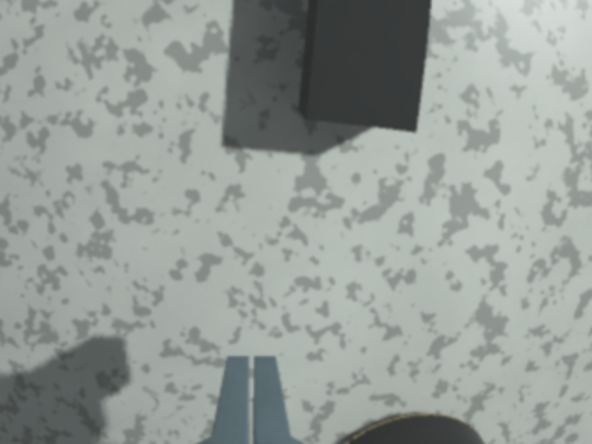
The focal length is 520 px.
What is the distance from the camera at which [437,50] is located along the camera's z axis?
0.177 meters

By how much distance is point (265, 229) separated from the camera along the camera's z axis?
0.632 feet

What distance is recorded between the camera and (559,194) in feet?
0.642

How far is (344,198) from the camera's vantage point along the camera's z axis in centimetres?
19.1

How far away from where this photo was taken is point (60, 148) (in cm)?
17.8

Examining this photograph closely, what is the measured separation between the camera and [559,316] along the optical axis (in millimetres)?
213

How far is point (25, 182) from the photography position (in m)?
0.181

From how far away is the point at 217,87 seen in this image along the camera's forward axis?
0.578ft

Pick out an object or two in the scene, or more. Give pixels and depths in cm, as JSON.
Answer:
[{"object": "block", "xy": [367, 34], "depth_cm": 14.0}]
